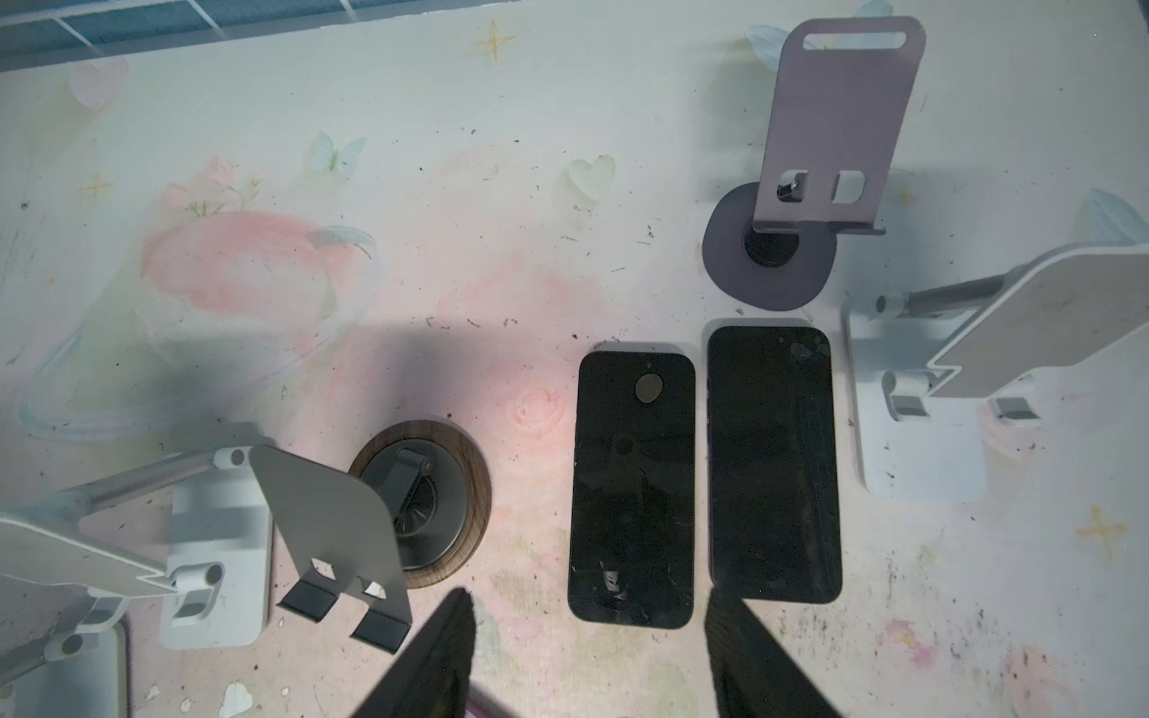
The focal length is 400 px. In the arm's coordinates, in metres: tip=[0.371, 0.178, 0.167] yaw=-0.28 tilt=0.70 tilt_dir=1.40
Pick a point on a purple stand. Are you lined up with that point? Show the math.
Purple stand: at (833, 125)
Where the gripper would land if lowered straight down: (603, 525)
Gap right in the picture ~ 0.111 m
Gap up in the picture ~ 0.179 m
Picture right, in the arm's axes = (cos(yaw), sin(yaw)) = (cos(-0.28), sin(-0.28)) = (0.961, -0.276)
Picture up, in the arm's axes = (-sin(yaw), cos(yaw)) = (0.276, 0.961)
Move = gap right * picture right + gap up * picture up = 0.111 * (0.961, -0.276) + 0.179 * (0.276, 0.961) = (0.156, 0.141) m
Goal = tip + move = (0.371, 0.178) + (0.156, 0.141) = (0.527, 0.319) m
Length of the move = sqrt(0.156**2 + 0.141**2) = 0.210 m
Lined up (within 0.02 m)? 0.210 >= 0.02, so no
